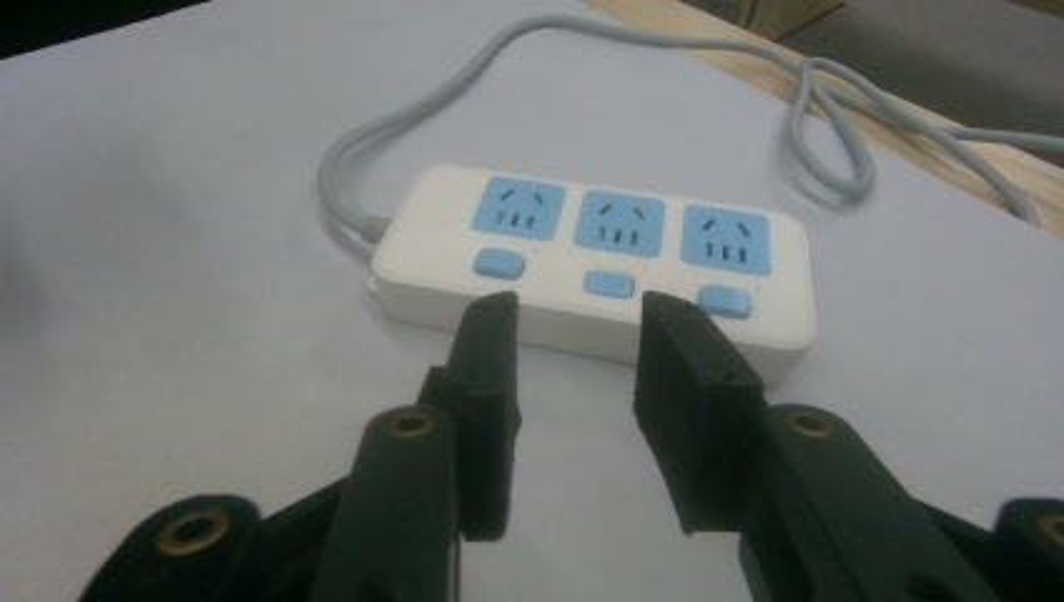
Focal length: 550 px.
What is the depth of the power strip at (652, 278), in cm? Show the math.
Physical span ≈ 16.5 cm
Endpoints: (384, 236), (810, 304)
Apparent span = √((810 − 384)² + (304 − 236)²) = 431 px
Distance from the camera = focal length × physical span / apparent span = 550 × 16.5 / 431 = 21.1 cm
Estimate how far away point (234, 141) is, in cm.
30.6
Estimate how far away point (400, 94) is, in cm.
33.4
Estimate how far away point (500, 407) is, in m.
0.073
